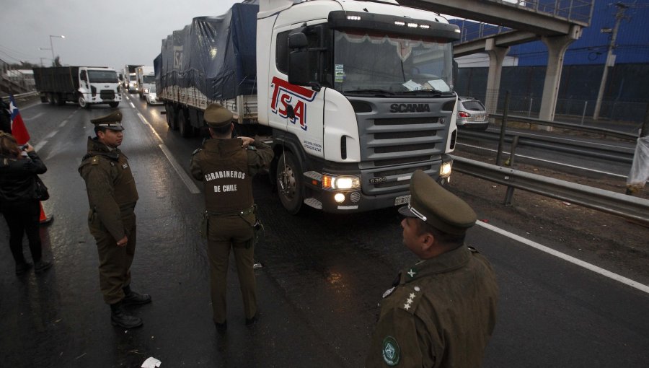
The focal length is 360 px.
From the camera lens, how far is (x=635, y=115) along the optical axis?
22656 mm

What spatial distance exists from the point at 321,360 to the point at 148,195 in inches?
216

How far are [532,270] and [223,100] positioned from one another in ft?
21.9

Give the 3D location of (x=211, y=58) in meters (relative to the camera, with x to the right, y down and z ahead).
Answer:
(-2.79, -3.09, 8.97)

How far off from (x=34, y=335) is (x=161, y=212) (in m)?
3.11

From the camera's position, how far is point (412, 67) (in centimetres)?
517

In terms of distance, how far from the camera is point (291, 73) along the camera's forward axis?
5.00 m

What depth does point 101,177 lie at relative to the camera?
3.06 metres

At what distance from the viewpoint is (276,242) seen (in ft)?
16.5

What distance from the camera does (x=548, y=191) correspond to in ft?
19.4

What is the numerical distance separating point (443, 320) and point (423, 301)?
0.30ft

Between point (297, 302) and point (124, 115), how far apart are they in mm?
21413

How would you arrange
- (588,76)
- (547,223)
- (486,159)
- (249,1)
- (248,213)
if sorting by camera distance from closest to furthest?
(248,213) < (547,223) < (249,1) < (486,159) < (588,76)

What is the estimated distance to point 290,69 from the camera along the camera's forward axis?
16.4 ft

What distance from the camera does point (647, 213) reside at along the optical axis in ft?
15.6

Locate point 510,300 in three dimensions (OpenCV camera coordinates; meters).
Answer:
(1.92, 1.21, 3.76)

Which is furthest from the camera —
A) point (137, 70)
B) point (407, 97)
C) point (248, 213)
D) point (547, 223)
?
point (137, 70)

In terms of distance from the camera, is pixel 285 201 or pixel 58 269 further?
pixel 285 201

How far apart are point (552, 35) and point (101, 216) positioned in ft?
85.5

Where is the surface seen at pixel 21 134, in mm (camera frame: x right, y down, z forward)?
(-4885, -798, 5863)

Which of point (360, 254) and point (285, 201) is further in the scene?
point (285, 201)

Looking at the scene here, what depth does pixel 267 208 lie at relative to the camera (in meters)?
6.39

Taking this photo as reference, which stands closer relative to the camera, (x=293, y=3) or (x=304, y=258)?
(x=304, y=258)
